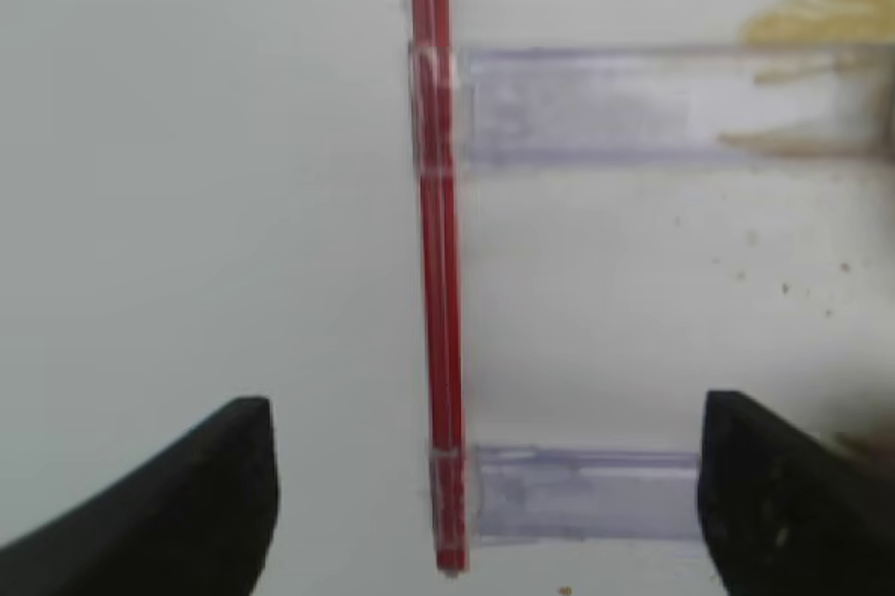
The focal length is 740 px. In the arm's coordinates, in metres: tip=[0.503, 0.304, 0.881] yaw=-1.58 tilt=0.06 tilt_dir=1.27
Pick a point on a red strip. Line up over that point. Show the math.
Red strip: pixel (436, 280)
Spot straight below the gripper: (505, 237)
Gap right in the picture ~ -0.022 m
Gap up in the picture ~ -0.014 m
Picture right, in the arm's axes = (cos(yaw), sin(yaw)) = (cos(-1.58), sin(-1.58)) = (-0.009, -1.000)
Picture up, in the arm's axes = (-sin(yaw), cos(yaw)) = (1.000, -0.009)
Move = gap right * picture right + gap up * picture up = -0.022 * (-0.009, -1.000) + (-0.014) * (1.000, -0.009) = (-0.014, 0.022) m
Target = tip + move = (0.503, 0.304) + (-0.014, 0.022) = (0.489, 0.326) m
Distance to move = sqrt((-0.014)**2 + 0.022**2) = 0.026 m
Already lined up (within 0.02 m)? 0.026 >= 0.02, so no
